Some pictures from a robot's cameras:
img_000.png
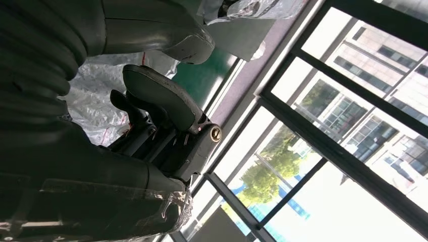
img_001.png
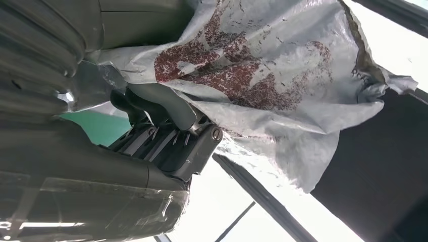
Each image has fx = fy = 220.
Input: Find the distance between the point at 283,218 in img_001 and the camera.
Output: 8 feet.
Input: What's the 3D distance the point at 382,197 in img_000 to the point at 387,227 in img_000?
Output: 1 foot.
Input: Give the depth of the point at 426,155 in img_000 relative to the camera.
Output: 7 feet.
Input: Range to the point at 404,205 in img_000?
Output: 7 feet.
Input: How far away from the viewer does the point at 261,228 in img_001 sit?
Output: 9 feet.
